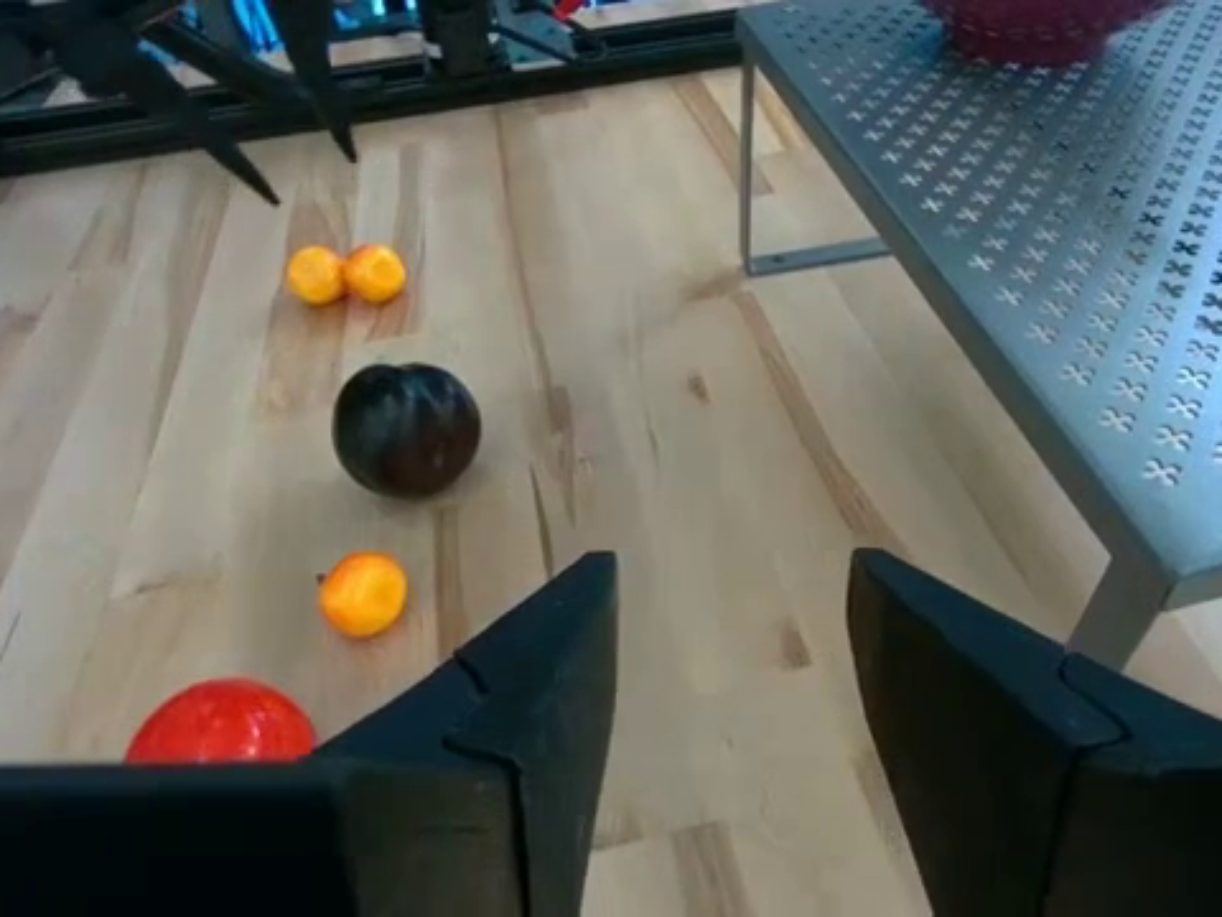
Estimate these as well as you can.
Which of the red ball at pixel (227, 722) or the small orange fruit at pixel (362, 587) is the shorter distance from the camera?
red ball

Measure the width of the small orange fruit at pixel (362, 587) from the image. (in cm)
3.0

